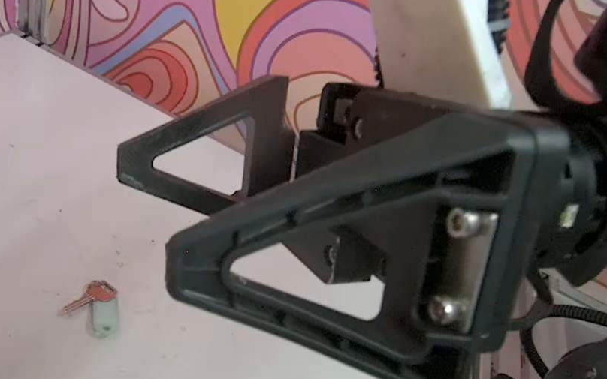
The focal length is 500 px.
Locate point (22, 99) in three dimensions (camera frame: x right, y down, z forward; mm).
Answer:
(-352, -110, 581)

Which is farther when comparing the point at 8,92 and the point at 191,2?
the point at 191,2

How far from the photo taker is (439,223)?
5.62 inches

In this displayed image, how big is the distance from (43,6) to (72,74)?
0.558 feet

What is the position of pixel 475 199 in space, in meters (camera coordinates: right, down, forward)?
(0.038, 0.003, 0.135)

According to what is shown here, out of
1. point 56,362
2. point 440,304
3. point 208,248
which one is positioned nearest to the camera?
point 208,248

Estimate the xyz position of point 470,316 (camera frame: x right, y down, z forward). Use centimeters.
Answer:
(4.0, 3.1, 14.2)

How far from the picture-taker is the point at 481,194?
0.446ft

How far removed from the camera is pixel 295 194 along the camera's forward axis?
127mm

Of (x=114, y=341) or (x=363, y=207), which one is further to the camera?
(x=114, y=341)

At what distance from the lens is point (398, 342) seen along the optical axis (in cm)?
14.1

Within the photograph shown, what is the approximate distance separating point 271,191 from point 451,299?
2.12 inches

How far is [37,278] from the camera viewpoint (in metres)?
0.40

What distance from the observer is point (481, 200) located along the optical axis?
135 mm

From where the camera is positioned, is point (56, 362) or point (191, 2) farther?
point (191, 2)

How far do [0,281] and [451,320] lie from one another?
0.38 metres

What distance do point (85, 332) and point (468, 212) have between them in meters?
0.34

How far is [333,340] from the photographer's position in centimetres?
13.8

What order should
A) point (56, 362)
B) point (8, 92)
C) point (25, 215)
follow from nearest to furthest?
point (56, 362)
point (25, 215)
point (8, 92)

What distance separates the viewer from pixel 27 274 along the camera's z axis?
395mm

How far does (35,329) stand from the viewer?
0.36m
